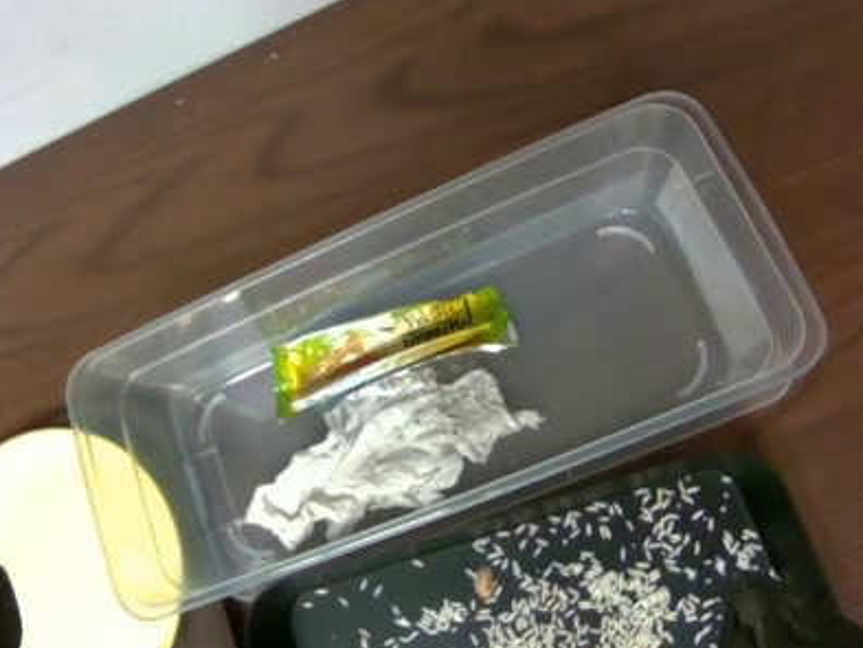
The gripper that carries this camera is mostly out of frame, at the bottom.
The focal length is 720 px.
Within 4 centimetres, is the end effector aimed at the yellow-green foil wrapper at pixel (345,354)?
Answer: No.
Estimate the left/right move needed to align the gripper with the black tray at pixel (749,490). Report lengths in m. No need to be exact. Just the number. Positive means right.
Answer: 0.19
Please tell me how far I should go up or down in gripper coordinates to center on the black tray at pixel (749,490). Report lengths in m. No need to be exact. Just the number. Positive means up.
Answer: -0.13
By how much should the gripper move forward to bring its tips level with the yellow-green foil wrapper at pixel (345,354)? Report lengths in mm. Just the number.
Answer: 294
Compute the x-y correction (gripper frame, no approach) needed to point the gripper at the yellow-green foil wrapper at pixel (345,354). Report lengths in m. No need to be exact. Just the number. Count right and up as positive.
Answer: (-0.01, -0.09)
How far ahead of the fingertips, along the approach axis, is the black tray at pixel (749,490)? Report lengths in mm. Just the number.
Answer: 223
